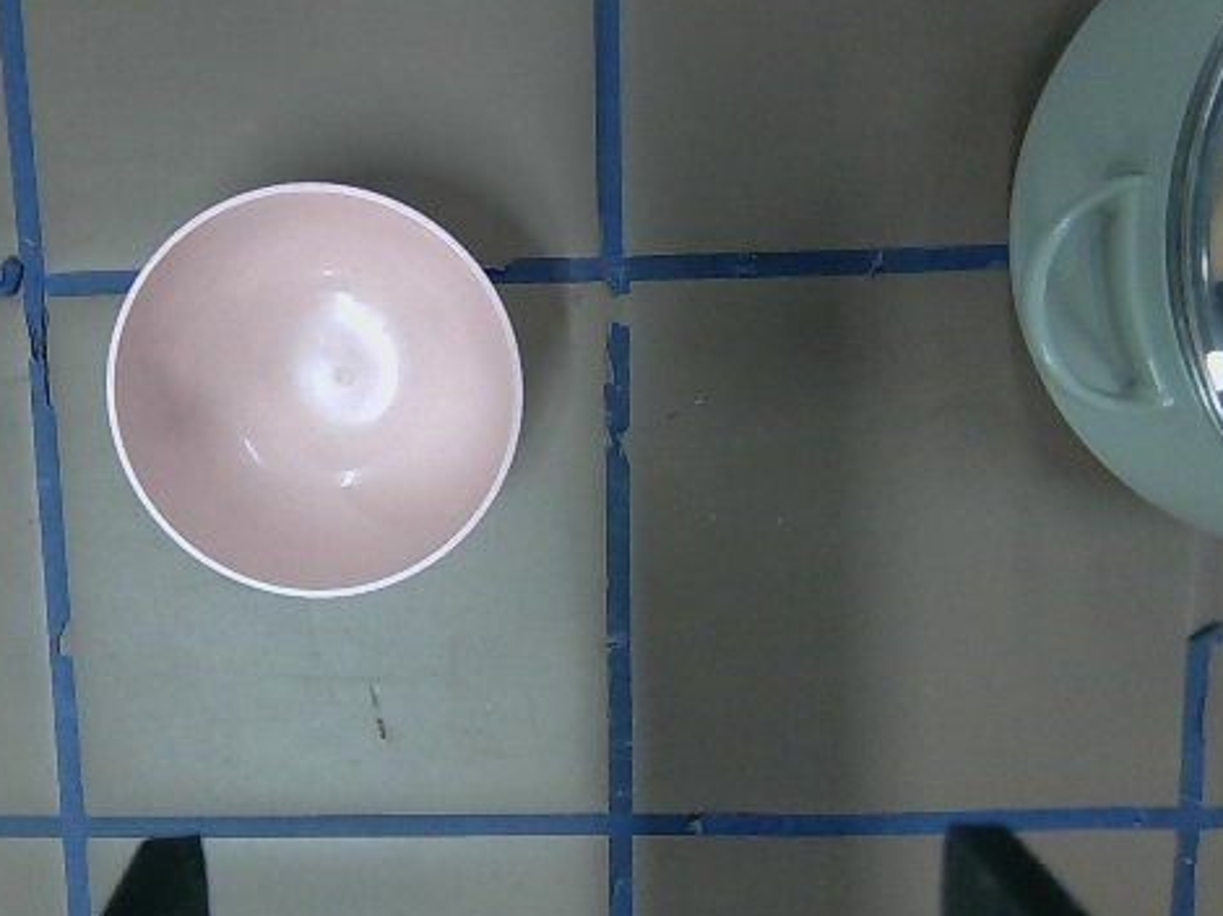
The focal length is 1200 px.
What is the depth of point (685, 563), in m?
0.50
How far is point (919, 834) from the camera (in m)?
0.51
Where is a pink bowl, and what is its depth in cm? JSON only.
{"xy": [318, 376], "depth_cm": 48.7}
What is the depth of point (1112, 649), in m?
0.50
